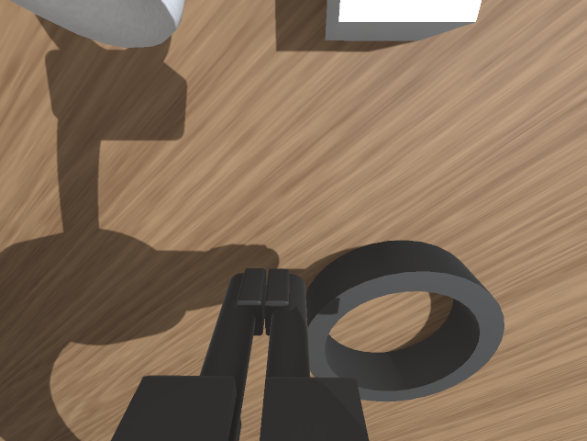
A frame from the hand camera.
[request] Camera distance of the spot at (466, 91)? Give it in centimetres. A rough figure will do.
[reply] 10 cm
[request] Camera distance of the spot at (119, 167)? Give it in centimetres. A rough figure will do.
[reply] 11 cm
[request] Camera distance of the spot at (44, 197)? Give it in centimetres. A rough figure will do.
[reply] 12 cm
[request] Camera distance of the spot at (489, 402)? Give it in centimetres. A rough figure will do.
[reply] 20 cm
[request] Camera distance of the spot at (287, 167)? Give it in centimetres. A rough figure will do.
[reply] 11 cm
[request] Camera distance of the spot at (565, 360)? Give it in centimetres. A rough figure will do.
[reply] 17 cm
